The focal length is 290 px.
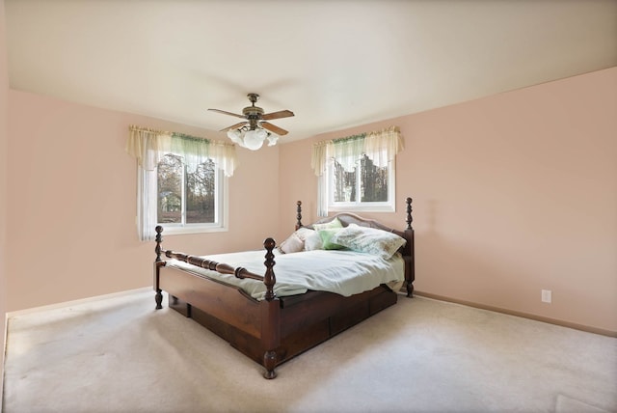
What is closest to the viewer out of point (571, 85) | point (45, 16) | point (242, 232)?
point (45, 16)

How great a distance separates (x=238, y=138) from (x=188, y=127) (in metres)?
1.82

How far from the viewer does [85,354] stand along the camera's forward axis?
7.60 feet

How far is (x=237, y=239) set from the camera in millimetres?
5039

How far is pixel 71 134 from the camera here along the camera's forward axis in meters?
3.45

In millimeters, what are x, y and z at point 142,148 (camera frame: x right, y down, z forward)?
(-2280, -799, 3912)

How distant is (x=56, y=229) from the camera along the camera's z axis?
3.35 metres

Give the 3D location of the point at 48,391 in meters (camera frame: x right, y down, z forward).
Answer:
(-1.69, 1.20, 1.86)

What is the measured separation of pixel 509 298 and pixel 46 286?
17.3ft

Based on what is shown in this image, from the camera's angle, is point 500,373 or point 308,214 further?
point 308,214

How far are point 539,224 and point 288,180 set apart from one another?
386cm

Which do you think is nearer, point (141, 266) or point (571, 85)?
point (571, 85)

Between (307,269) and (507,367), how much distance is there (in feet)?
5.64

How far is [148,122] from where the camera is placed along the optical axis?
404 cm

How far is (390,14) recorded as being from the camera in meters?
1.91

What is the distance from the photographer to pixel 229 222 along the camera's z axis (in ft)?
16.2

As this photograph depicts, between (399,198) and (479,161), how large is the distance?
109 centimetres

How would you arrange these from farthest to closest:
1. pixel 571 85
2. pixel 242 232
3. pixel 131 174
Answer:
pixel 242 232 → pixel 131 174 → pixel 571 85

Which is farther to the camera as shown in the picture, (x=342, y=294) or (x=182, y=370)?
(x=342, y=294)

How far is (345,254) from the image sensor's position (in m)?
3.55

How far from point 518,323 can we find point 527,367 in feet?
3.07

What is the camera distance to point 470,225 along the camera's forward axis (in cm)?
347

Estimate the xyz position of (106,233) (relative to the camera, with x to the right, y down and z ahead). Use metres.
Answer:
(-2.61, 0.34, 3.69)
